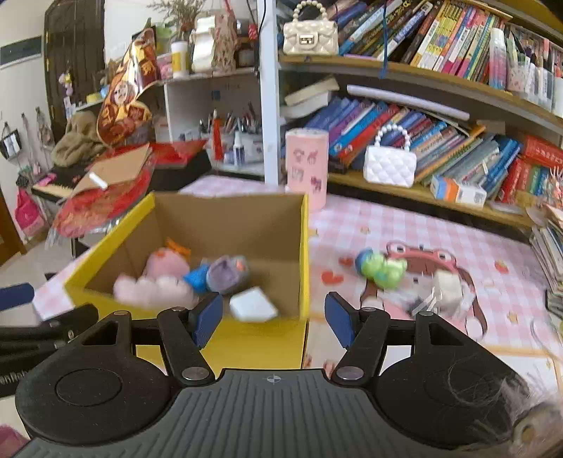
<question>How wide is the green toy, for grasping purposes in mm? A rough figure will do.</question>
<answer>Best guess: 43mm.</answer>
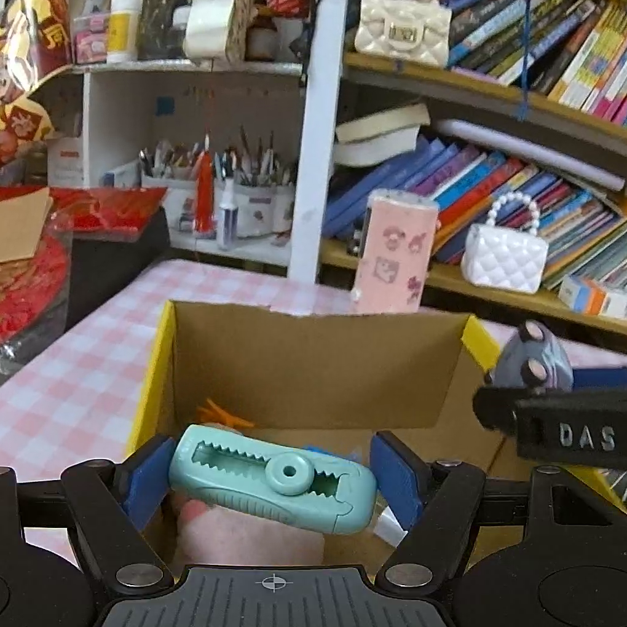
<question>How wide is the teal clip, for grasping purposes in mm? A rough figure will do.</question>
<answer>Best guess: 22mm.</answer>
